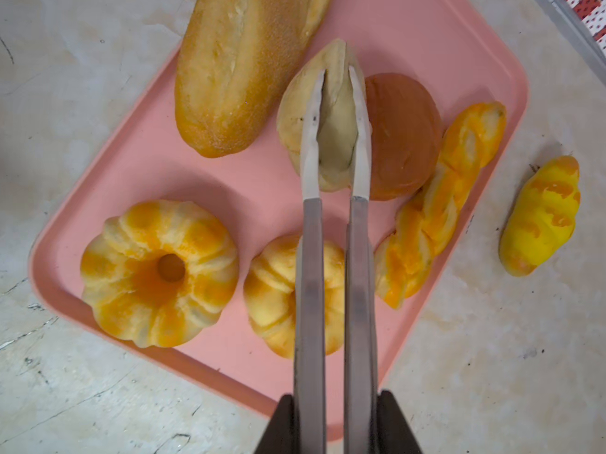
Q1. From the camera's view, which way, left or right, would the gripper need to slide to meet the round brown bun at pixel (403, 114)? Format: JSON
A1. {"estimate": "right"}

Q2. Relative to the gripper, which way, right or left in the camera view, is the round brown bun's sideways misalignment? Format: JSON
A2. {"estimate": "right"}

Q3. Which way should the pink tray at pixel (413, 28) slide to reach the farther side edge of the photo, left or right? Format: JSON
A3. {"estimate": "left"}

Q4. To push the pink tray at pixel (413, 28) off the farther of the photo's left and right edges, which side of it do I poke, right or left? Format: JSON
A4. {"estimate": "right"}

